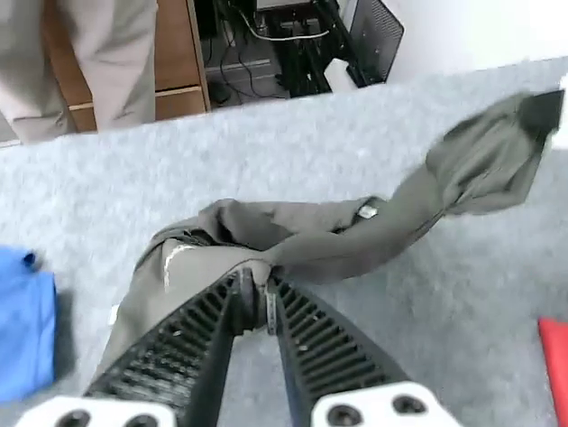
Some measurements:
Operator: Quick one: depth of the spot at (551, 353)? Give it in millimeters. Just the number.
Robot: 363
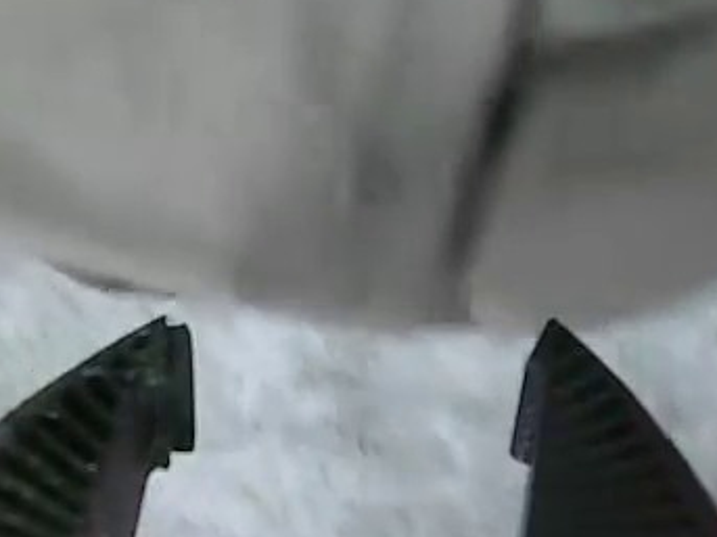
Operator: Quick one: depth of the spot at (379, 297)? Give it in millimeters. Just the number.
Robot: 195
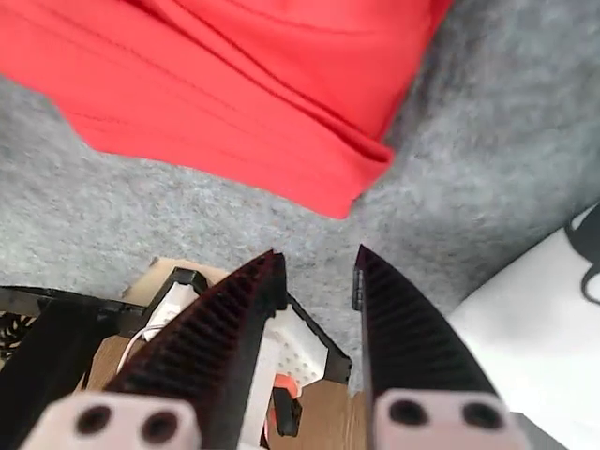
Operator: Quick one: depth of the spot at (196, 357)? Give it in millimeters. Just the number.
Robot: 93
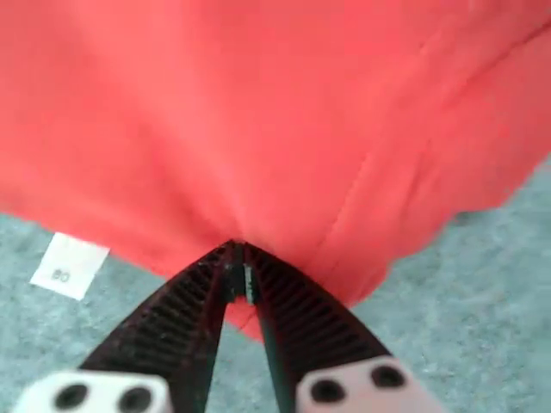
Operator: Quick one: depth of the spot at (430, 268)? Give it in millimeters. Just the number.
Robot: 144
